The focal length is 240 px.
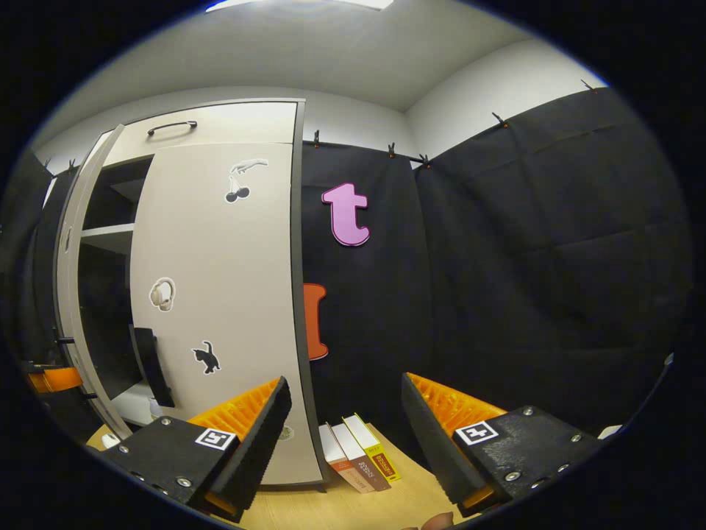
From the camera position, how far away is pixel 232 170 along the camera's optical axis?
1.023 feet

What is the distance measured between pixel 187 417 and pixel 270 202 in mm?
411

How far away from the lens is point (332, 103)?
1.66 m

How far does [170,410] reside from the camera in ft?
0.70

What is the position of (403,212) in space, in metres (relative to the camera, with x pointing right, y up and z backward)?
(0.213, 0.250, -0.949)

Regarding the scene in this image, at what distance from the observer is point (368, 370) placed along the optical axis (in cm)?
78.8

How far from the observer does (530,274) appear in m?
0.61

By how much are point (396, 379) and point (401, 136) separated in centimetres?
212.3

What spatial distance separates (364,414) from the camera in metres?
0.75

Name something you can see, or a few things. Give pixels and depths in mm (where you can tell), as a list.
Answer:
- wooden floor (383, 508)
- handle (170, 126): 293 mm

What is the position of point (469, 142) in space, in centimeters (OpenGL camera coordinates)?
(52.5, 61.8, -82.3)

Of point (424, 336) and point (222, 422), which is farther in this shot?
point (424, 336)

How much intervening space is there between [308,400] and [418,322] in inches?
26.64

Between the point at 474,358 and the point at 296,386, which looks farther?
the point at 474,358

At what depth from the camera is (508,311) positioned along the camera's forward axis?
66.4 cm

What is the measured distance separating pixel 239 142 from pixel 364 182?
2.130 feet

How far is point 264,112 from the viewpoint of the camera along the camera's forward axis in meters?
0.37

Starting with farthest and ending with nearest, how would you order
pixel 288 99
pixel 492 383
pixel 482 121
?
pixel 482 121 > pixel 492 383 > pixel 288 99
